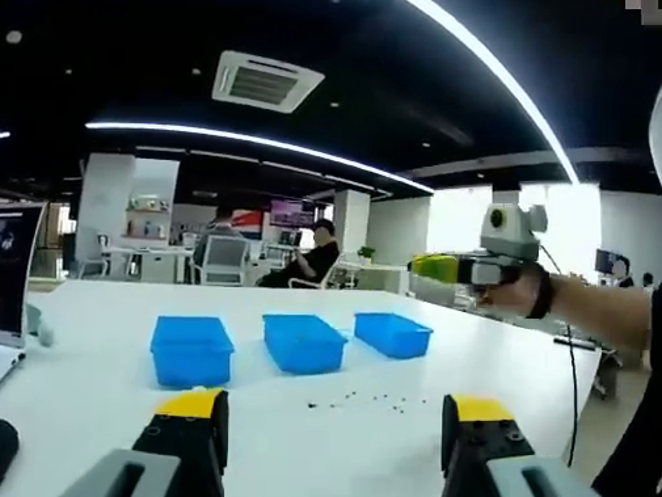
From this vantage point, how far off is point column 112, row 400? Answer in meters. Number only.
0.21
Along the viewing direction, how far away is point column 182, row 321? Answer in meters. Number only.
0.44
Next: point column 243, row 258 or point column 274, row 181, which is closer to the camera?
point column 243, row 258
